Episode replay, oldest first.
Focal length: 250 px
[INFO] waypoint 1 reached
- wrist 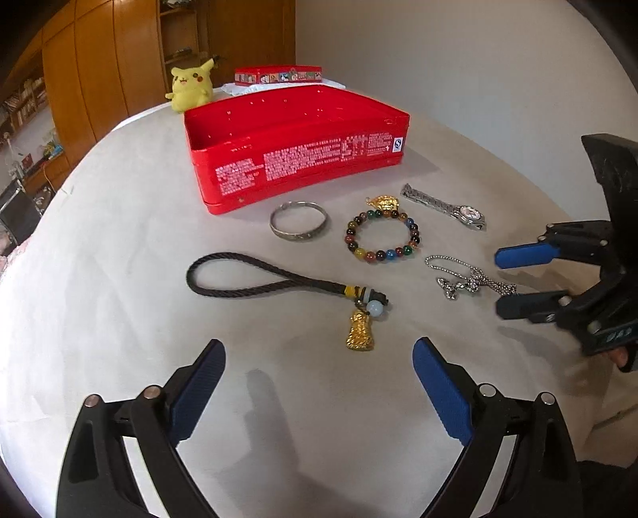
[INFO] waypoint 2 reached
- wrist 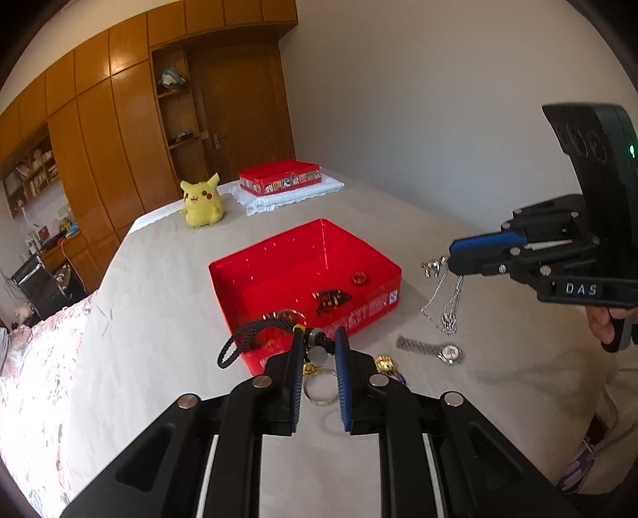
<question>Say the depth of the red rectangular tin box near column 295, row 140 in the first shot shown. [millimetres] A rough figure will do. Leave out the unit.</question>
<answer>196</answer>
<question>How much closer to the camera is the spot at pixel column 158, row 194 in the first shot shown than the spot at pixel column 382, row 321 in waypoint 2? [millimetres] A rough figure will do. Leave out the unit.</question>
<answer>114</answer>
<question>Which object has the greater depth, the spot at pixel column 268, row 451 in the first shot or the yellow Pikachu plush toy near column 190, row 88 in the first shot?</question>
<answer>yellow Pikachu plush toy near column 190, row 88 in the first shot</answer>
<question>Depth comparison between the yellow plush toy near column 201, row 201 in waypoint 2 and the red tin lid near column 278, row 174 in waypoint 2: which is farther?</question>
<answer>red tin lid</answer>
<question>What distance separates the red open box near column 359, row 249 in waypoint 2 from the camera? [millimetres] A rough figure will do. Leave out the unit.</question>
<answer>422</answer>
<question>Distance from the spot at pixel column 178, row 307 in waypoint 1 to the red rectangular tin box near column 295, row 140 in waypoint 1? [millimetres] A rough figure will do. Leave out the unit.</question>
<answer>169</answer>
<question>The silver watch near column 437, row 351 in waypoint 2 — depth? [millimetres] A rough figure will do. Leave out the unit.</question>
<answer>294</answer>
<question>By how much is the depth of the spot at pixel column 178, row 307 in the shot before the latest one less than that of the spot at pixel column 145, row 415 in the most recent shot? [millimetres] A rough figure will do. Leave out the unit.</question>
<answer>91</answer>
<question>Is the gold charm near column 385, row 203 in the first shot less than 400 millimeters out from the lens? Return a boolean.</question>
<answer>true</answer>
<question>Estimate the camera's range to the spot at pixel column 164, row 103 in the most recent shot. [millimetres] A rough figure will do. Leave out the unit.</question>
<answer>1483</answer>
